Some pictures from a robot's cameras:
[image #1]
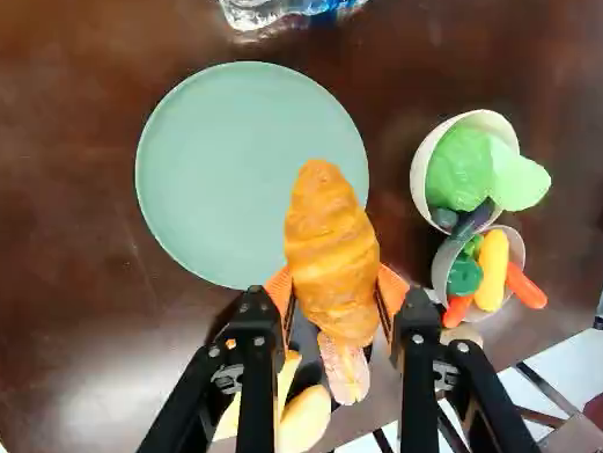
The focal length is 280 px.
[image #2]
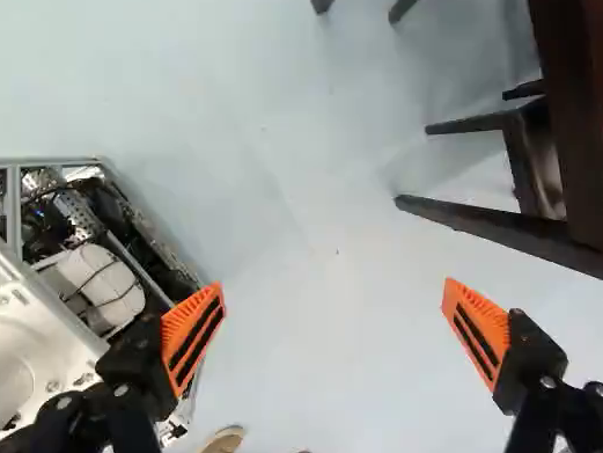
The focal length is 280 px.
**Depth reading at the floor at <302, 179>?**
Depth: 965 mm.

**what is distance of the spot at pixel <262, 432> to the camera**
Roughly 1158 mm.

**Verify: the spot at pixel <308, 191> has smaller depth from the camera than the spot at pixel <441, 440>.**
yes

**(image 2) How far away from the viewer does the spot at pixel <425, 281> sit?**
Close to 1123 mm.

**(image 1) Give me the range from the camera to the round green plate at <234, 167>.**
Close to 324 mm.

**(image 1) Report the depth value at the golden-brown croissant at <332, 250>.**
I'd say 164 mm.

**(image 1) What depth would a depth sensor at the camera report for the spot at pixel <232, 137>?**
Estimated at 314 mm.

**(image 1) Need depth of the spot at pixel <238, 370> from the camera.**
I'd say 120 mm.

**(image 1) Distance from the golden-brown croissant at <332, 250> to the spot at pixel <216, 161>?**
Best guess: 206 mm.

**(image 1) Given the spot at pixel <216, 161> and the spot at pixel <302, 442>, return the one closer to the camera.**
That's the spot at pixel <216, 161>.

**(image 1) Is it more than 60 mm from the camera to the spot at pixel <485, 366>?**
yes

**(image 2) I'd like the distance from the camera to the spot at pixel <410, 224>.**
1056 mm or so.

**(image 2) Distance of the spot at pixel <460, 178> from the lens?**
Estimated at 1040 mm.

